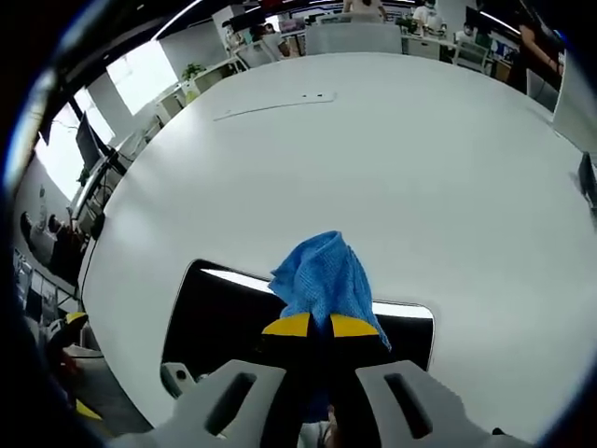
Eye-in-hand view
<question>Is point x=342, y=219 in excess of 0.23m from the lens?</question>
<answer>no</answer>
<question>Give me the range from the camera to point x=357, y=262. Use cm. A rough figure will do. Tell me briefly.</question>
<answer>Looking through the camera, point x=357, y=262 is about 13cm away.</answer>
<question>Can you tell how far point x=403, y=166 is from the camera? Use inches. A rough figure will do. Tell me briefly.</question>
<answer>The range from the camera to point x=403, y=166 is 8in.</answer>
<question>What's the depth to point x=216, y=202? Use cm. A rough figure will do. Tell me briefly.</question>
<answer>The distance between the lens and point x=216, y=202 is 23cm.</answer>
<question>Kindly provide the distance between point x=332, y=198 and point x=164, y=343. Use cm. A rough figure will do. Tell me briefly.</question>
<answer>The estimated distance from point x=164, y=343 to point x=332, y=198 is 24cm.</answer>
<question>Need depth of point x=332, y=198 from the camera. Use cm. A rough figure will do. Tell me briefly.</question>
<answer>Seen from the camera, point x=332, y=198 lies at a depth of 19cm.</answer>
